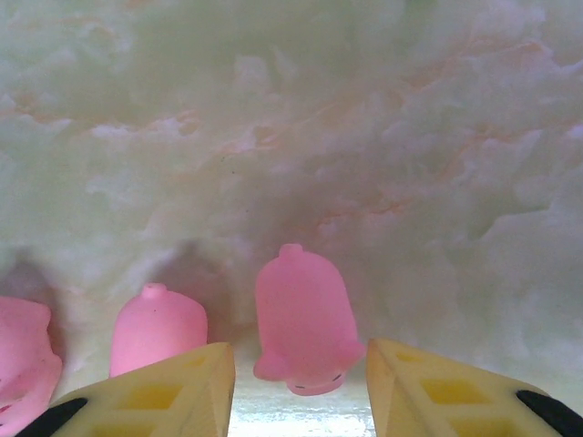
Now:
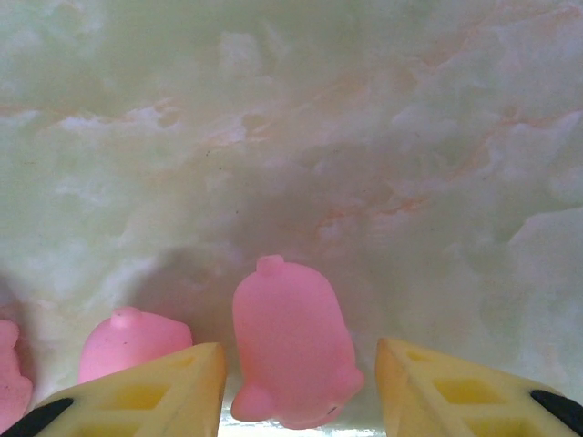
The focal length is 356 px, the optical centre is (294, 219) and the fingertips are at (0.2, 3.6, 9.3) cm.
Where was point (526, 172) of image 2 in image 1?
[495, 180]
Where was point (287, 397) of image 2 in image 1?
[300, 364]
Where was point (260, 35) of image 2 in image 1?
[270, 59]
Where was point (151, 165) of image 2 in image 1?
[172, 168]
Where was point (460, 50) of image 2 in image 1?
[440, 75]
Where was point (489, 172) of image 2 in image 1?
[464, 179]
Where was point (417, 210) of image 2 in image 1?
[403, 211]
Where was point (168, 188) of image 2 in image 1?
[186, 189]
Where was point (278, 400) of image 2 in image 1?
[292, 365]
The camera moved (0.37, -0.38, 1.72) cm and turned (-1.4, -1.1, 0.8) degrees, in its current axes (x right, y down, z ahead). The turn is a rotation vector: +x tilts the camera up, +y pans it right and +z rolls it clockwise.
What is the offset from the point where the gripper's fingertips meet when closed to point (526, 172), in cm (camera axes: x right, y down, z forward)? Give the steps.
In image 1: (495, 180)
Lens distortion: small
Without the rotation = (495, 180) rotated by (1.4, 1.1, -0.8) degrees = (504, 168)
Parallax in x = 504 - 526 = -22 px
Pixels from centre = 504 - 294 = 210 px
Depth = (focal length * move right - pixels from centre * move ahead) / parallax = (356 * 0.37 - 210 * 1.72) / (-22) = (131.72 - 361.2) / (-22) = -229.48 / (-22) = 10.4 cm
Right of the camera = (x - centre x) * depth / focal length = (526 - 294) * 10.4 / 356 = 6.8 cm
Down from the camera = (y - centre y) * depth / focal length = (172 - 219) * 10.4 / 356 = -1.4 cm
From the fingertips = (right, down, depth) - fingertips = (6.8, -1.4, 10.4) - (0.2, 3.6, 9.3) = (6.6, -5.0, 1.1) cm
If I closed now, would that point be between the fingertips? no
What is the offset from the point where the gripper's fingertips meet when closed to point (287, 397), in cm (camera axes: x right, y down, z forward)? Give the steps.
In image 1: (300, 364)
Lens distortion: small
Without the rotation = (300, 364) rotated by (1.4, 1.1, -0.8) degrees = (309, 354)
Parallax in y = 354 - 397 = -43 px
Pixels from centre = 354 - 219 = 135 px
Depth = (focal length * move down - pixels from centre * move ahead) / parallax = (356 * (-0.38) - 135 * 1.72) / (-43) = (-135.28 - 232.2) / (-43) = -367.48 / (-43) = 8.5 cm
Right of the camera = (x - centre x) * depth / focal length = (287 - 294) * 8.5 / 356 = -0.2 cm
Down from the camera = (y - centre y) * depth / focal length = (397 - 219) * 8.5 / 356 = 4.2 cm
From the fingertips = (right, down, depth) - fingertips = (-0.2, 4.2, 8.5) - (0.2, 3.6, 9.3) = (-0.4, 0.6, -0.8) cm
If I closed now, would that point be between the fingertips? yes
